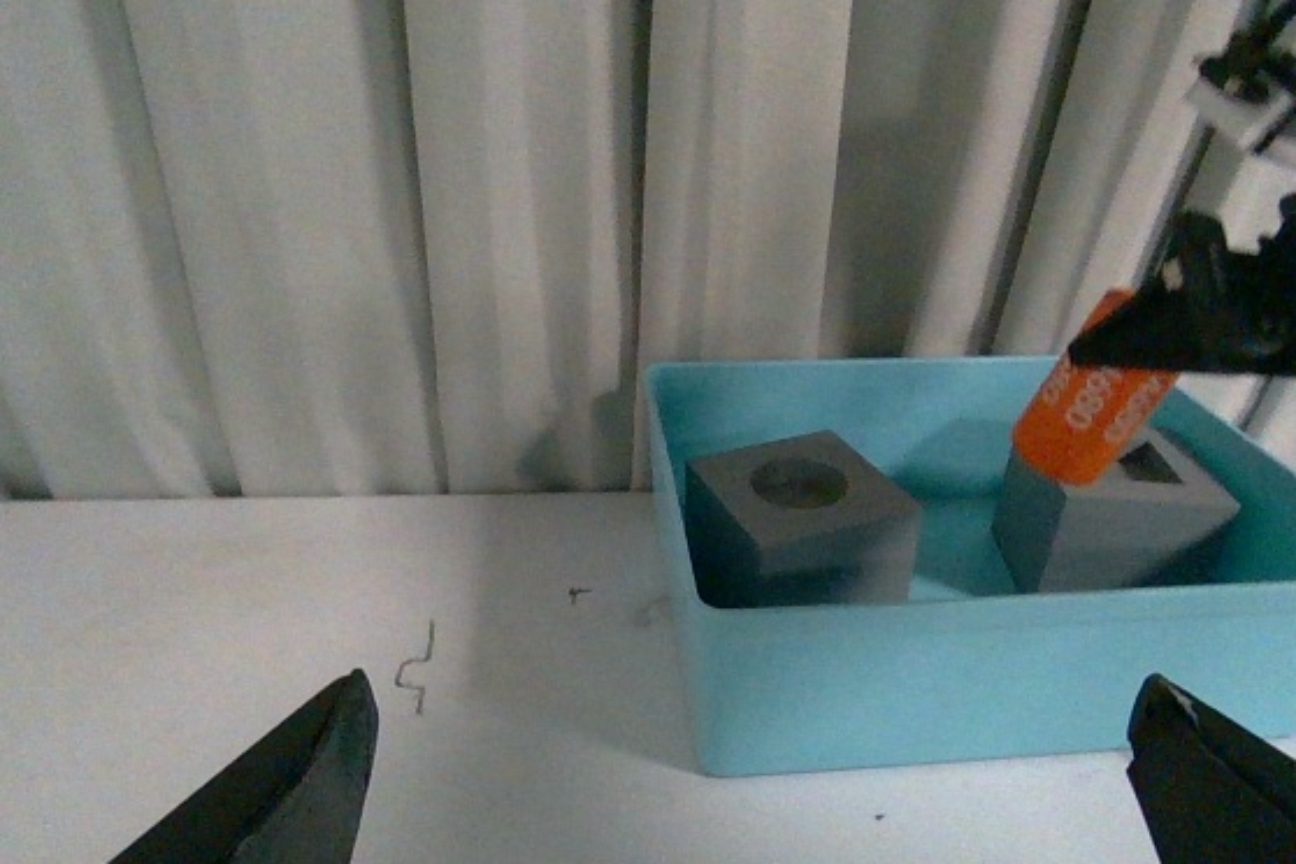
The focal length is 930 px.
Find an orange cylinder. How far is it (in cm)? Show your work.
Pixel: (1081, 419)
Endpoints: (1045, 379), (1129, 437)
Apparent size = √((1129 − 1045)² + (437 − 379)²) = 102 px
True size ≈ 4.5 cm
Depth = focal length × true size ÷ apparent size = 930 × 4.5 ÷ 102 = 41.0 cm
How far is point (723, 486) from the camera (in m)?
0.471
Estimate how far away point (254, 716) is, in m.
0.453
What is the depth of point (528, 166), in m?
0.499
